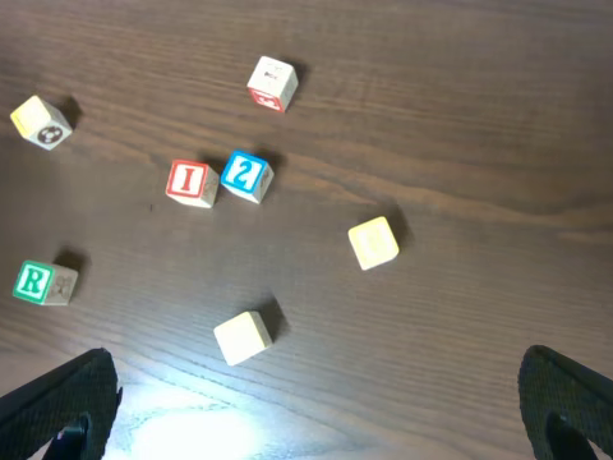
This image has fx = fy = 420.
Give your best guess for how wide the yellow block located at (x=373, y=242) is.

about 29 millimeters

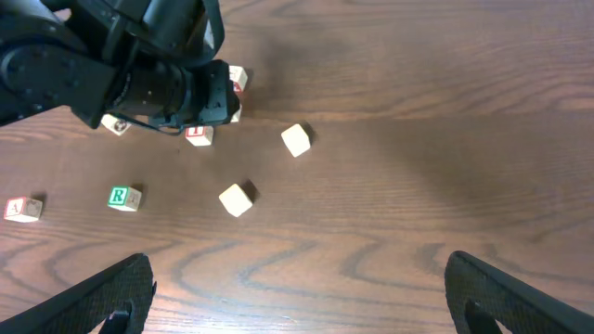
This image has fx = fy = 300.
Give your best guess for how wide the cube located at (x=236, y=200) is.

about 32 millimeters

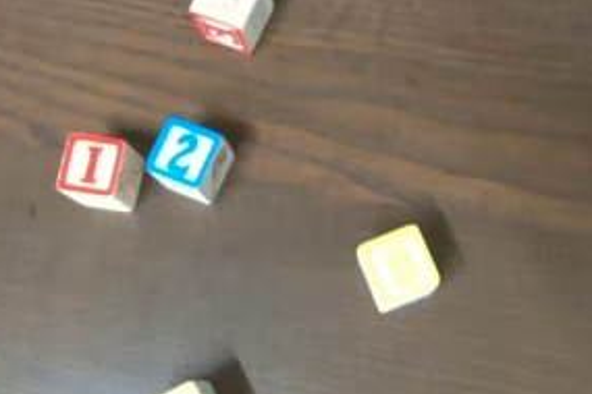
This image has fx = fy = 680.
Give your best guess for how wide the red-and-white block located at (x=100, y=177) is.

about 40 millimeters

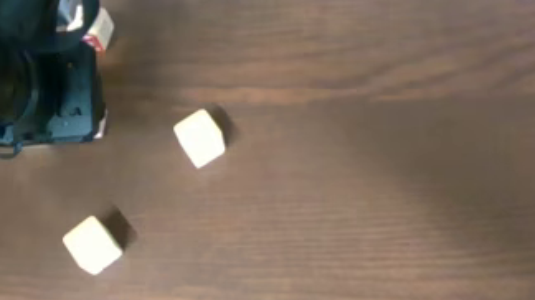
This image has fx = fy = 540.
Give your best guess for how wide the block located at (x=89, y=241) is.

about 34 millimeters

